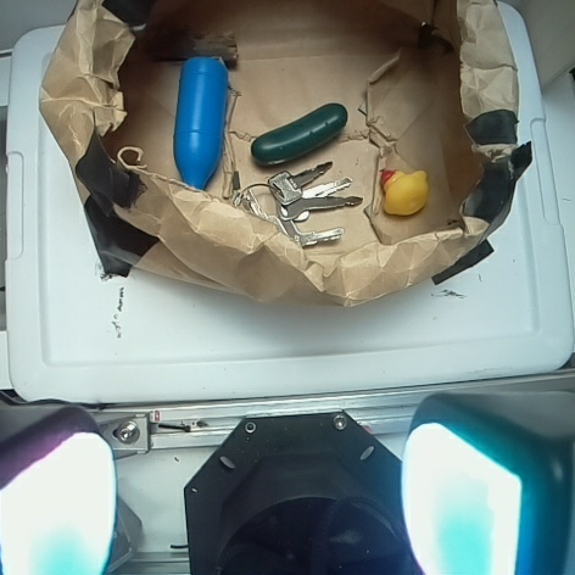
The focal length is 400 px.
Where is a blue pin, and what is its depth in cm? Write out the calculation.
Location: (200, 118)
Edge pixels: (176, 120), (224, 125)
Apparent size = sqrt((224 - 176)^2 + (125 - 120)^2) = 48 px
Physical size: about 3.4 cm
Depth = focal length * physical size / apparent size = 400 * 3.4 / 48 = 28.3 cm
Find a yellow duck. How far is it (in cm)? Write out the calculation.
Location: (407, 191)
Edge pixels: (383, 193), (428, 193)
Apparent size = 428 - 383 = 45 px
Physical size: about 3.1 cm
Depth = focal length * physical size / apparent size = 400 * 3.1 / 45 = 27.6 cm
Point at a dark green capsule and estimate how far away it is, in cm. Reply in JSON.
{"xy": [300, 133], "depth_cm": 28.2}
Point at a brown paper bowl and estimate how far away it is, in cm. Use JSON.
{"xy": [241, 251], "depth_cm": 18.1}
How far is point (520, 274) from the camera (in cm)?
29.3
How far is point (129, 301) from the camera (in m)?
0.29
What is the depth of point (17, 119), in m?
0.31
